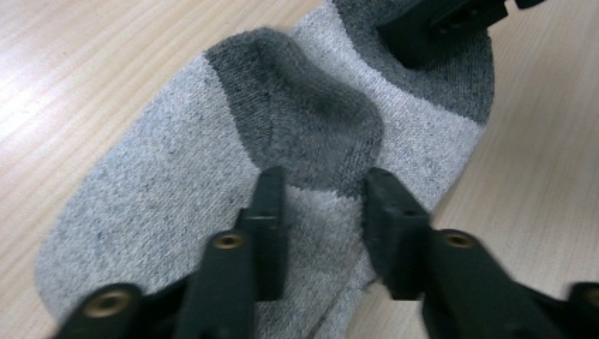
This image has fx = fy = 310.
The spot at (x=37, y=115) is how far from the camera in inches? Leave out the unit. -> 6.9
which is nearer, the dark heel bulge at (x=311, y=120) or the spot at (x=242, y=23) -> dark heel bulge at (x=311, y=120)
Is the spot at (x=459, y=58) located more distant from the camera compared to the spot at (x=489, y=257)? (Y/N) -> Y
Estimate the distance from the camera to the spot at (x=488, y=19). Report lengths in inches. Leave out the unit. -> 4.3
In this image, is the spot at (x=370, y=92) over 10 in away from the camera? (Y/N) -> N
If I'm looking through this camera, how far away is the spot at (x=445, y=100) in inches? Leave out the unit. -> 5.2
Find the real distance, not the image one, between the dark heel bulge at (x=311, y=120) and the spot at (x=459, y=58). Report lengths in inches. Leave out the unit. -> 2.9
